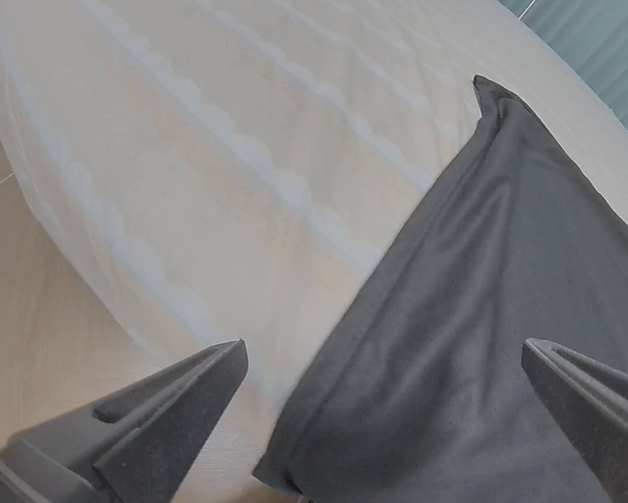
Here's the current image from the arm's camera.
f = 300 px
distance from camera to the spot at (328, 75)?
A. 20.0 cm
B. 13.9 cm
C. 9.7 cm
A

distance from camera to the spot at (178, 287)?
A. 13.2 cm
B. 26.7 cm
A

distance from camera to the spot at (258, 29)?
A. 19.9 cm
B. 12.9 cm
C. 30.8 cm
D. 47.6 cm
A

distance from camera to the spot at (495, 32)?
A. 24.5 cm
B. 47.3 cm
B

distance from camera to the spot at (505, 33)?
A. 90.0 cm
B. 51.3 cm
B

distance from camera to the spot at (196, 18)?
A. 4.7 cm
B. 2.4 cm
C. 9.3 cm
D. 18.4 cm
D

